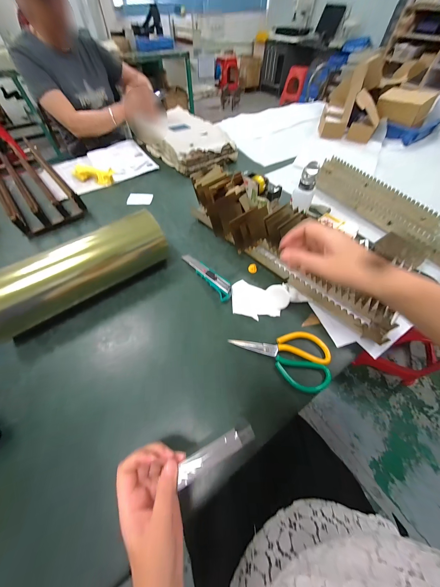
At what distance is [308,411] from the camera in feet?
3.14

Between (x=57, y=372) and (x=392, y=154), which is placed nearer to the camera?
(x=57, y=372)

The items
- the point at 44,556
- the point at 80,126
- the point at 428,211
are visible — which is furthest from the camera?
the point at 80,126

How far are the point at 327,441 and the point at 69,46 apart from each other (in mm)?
1938

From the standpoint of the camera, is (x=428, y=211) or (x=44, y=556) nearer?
(x=44, y=556)

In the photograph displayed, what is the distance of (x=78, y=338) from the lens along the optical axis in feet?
1.33

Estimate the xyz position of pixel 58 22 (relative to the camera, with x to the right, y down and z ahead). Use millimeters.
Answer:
(-567, -953, 696)

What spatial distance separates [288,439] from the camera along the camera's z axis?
1.343ft

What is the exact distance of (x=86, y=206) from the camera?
610mm

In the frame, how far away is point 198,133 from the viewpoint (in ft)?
2.51

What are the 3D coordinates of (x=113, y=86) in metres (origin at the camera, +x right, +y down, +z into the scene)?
(-0.492, -0.954, 0.912)

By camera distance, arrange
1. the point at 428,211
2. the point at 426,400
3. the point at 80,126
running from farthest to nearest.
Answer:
the point at 426,400, the point at 80,126, the point at 428,211

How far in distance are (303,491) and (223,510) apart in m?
0.16

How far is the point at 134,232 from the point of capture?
433 mm

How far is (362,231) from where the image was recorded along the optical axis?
1.831 ft

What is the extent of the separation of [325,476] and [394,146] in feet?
4.05

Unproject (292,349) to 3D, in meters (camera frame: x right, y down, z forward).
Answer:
(0.142, 0.109, 0.388)

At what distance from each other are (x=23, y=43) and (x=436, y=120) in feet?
5.25

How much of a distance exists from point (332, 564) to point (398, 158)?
1.26 m

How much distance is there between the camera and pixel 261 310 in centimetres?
43.3

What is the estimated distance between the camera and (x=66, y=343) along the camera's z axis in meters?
0.40

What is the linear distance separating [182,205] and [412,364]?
138.2cm

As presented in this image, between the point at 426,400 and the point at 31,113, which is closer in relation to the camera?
the point at 426,400
